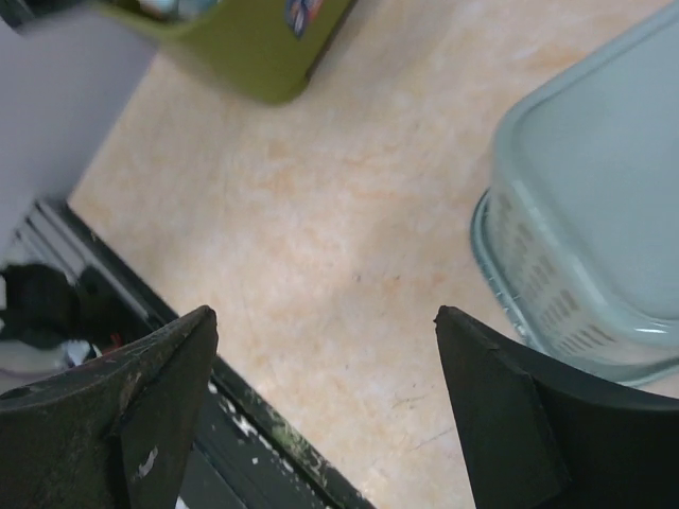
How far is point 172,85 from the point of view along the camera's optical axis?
62.7 cm

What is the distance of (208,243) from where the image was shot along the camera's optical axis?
20.72 inches

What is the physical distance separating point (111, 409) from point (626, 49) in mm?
270

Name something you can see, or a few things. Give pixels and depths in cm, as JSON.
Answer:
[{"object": "large container", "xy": [265, 45], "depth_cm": 43.4}]

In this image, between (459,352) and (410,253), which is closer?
(459,352)

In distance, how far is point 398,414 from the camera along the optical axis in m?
0.386

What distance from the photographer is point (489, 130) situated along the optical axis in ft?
1.346

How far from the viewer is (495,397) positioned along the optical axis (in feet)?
0.323

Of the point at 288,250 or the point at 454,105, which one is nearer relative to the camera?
the point at 454,105

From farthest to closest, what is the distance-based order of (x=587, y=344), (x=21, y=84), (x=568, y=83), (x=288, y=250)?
(x=21, y=84)
(x=288, y=250)
(x=587, y=344)
(x=568, y=83)

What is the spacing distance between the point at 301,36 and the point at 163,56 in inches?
12.23

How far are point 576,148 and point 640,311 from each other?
8.4 cm

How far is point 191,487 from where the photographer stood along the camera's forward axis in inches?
17.65

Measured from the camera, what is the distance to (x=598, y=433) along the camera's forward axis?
0.200ft

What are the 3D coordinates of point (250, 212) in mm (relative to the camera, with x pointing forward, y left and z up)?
(510, 108, 56)

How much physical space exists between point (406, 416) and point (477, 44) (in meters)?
0.385

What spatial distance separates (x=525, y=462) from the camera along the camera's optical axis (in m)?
0.084

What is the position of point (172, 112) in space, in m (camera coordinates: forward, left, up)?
(0.612, 0.248, 0.215)
